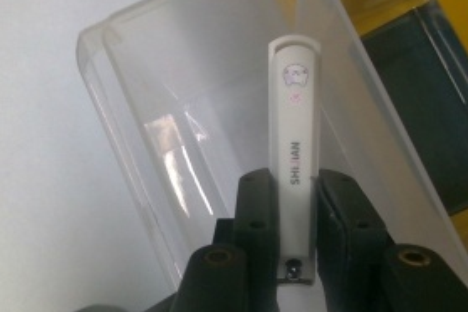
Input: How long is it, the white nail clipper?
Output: 2 inches
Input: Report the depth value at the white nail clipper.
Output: 3 inches
